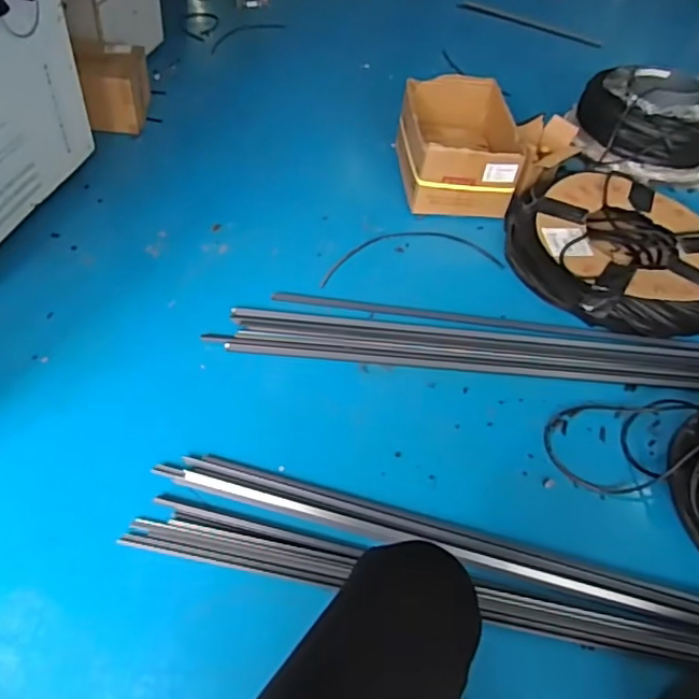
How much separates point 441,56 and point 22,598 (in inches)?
82.92

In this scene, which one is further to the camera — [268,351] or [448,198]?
[448,198]

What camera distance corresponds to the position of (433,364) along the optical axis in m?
1.37

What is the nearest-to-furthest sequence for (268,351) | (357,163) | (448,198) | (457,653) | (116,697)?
1. (457,653)
2. (116,697)
3. (268,351)
4. (448,198)
5. (357,163)

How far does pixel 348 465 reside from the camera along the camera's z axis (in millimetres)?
1127

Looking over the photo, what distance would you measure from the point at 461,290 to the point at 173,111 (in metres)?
1.08

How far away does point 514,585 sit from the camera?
104.6 cm

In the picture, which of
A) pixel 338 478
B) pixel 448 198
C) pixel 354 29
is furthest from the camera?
pixel 354 29

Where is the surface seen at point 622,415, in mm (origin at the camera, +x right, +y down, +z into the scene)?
(539, 130, 1276)

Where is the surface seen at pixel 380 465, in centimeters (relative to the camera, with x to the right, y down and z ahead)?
(5.2, 20.8, 113.1)

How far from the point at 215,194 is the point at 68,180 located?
0.38m

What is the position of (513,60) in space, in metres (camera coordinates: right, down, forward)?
(0.578, -1.032, 2.222)

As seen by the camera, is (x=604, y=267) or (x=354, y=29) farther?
(x=354, y=29)

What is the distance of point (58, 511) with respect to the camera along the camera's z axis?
0.99 metres

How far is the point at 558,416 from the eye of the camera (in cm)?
126.1

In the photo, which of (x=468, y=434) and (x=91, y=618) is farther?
(x=468, y=434)

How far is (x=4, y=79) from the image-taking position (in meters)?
1.20

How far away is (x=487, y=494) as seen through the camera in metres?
1.15

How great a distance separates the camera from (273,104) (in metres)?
1.97

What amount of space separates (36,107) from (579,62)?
1865 mm

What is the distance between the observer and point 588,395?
130.5 centimetres

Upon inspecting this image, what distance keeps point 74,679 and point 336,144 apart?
4.970ft

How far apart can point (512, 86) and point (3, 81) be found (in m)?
1.53
